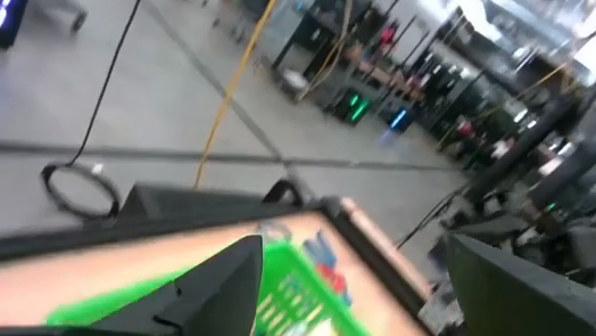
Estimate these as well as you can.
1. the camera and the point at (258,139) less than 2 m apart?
No.
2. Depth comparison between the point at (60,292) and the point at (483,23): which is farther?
point at (483,23)
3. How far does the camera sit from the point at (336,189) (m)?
3.16
